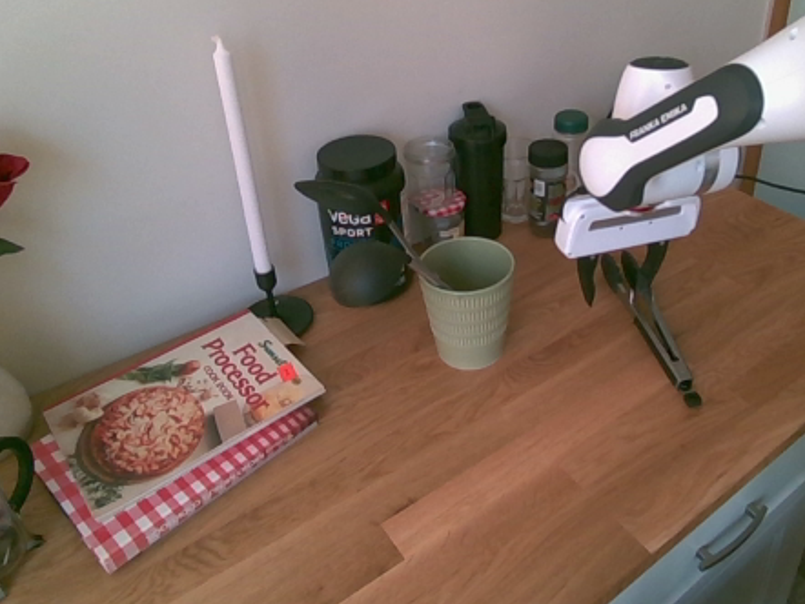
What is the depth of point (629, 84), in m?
0.827
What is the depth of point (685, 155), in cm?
65.1
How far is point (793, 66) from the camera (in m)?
0.567
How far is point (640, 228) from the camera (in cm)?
93.7
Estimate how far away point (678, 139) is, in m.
0.652
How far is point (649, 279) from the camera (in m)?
1.004
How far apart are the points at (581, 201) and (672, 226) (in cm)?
14.6
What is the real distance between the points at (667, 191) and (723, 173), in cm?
6.8
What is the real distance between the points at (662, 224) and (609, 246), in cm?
7.8
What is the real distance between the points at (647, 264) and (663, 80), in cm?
29.9
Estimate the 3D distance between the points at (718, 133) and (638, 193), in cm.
14.0
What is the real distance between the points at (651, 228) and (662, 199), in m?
0.184
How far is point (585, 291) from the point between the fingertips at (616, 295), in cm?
5.3
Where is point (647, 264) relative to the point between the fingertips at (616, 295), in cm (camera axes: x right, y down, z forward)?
4.0, -4.5, -1.5
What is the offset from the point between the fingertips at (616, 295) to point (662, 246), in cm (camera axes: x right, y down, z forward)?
5.5, -7.1, -3.6
